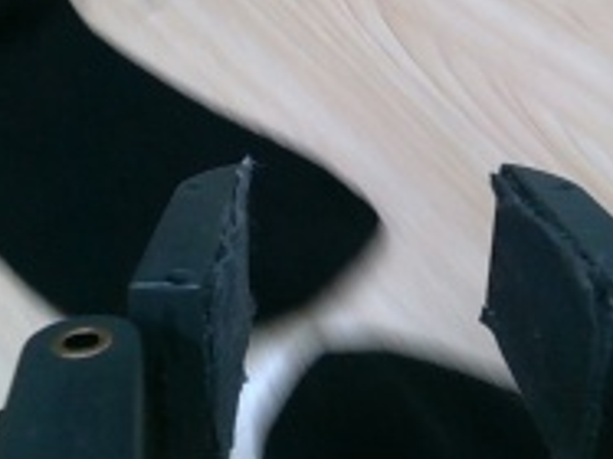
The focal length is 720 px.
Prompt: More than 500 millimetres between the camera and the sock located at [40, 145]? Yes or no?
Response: No

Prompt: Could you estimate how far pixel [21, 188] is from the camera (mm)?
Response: Pixel [21, 188] sits about 223 millimetres away.

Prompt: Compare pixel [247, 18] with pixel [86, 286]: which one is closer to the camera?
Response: That's pixel [86, 286].

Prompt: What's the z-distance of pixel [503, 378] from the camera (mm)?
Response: It's 189 millimetres away.

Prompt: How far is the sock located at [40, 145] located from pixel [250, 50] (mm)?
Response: ~80 millimetres

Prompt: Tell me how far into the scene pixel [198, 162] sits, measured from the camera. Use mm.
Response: Somewhere near 228 millimetres.

